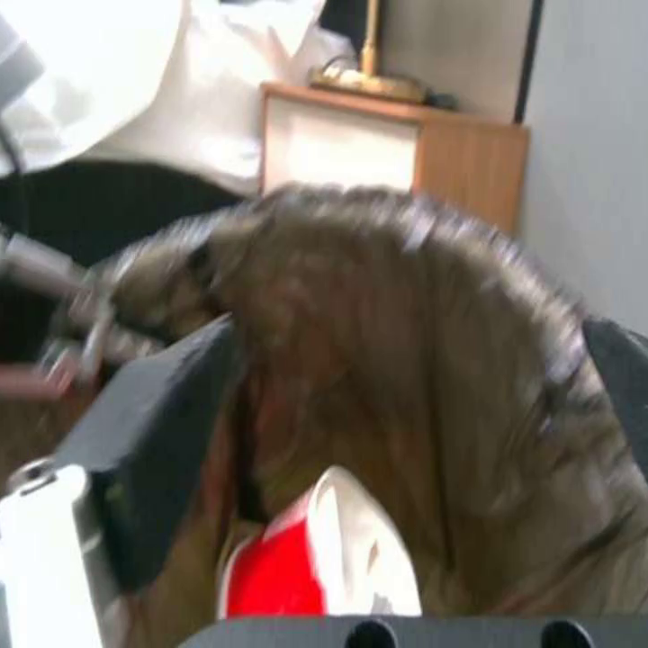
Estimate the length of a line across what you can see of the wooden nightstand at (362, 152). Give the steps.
Real size ≈ 51.3 cm
Opposite edges: (264, 136), (522, 178)
Size in the image = sqrt((522 - 264)^2 + (178 - 136)^2) = 261 px
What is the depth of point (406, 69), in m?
1.037
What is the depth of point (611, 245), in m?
0.786
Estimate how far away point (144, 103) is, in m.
0.657
